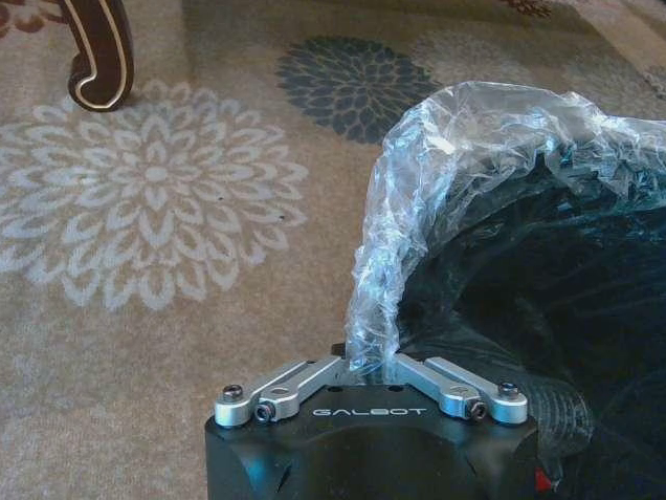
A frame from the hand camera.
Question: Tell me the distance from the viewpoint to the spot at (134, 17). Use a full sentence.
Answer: From the lens, the spot at (134, 17) is about 82.0 cm away.

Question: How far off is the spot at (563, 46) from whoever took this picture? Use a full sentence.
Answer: Relative to the camera, the spot at (563, 46) sits at a depth of 122.0 cm.

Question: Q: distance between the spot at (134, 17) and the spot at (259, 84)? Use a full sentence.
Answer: The straight-line distance between the spot at (134, 17) and the spot at (259, 84) is 29.5 cm.

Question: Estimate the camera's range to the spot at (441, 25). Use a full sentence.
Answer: In camera coordinates, the spot at (441, 25) has a depth of 111.1 cm.

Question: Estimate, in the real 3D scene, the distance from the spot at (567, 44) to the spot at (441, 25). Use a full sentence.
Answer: distance from the spot at (567, 44) to the spot at (441, 25) is roughly 43.2 cm

